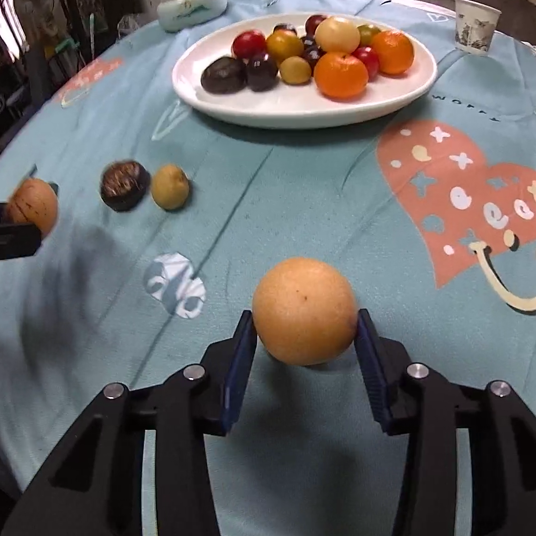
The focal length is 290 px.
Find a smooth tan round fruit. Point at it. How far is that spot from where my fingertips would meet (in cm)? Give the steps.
Where the fingertips would meet: pixel (309, 324), depth: about 12.9 cm
Smooth tan round fruit: pixel (305, 310), depth: about 10.0 cm
Forward = object depth - fingertip depth = 10.0 - 12.9 = -2.9 cm
Right of the fingertips: about -0.2 cm
Down from the fingertips: about -1.3 cm
Straight-line distance = sqrt(forward^2 + right^2 + down^2) = sqrt((-2.9)^2 + (-0.2)^2 + (-1.3)^2) = 3.2 cm
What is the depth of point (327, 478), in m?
0.101
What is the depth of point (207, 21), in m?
0.380
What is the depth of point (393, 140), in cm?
19.6
